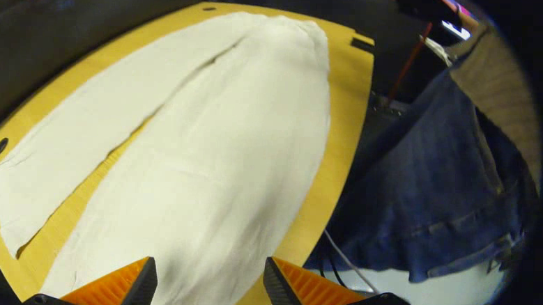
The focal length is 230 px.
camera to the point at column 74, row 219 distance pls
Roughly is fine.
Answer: 18 centimetres
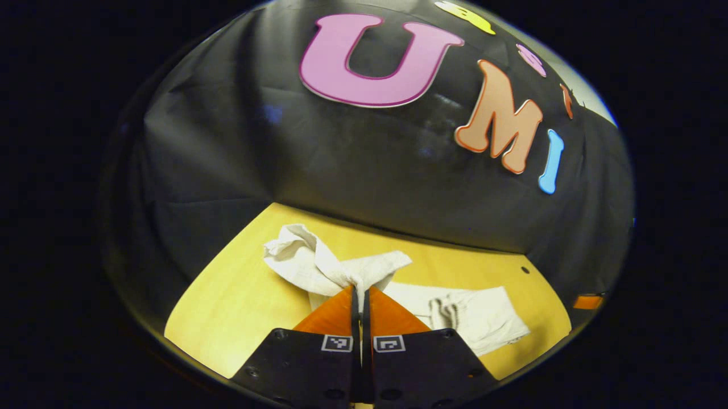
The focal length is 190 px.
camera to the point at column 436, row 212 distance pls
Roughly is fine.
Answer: 47 centimetres
